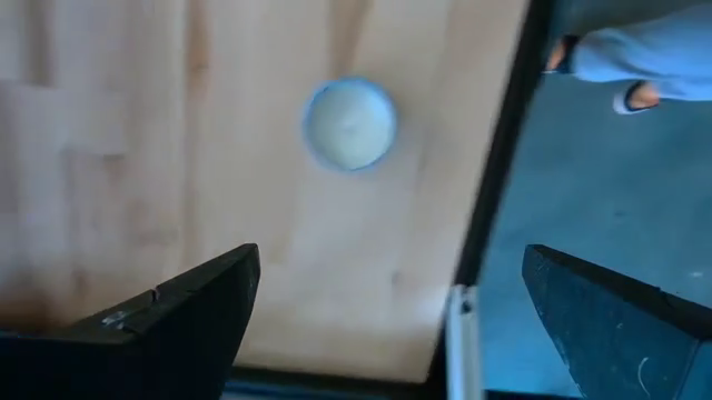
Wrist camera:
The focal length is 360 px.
the small pale round disc - width = 0.060m
range to the small pale round disc = 0.237m
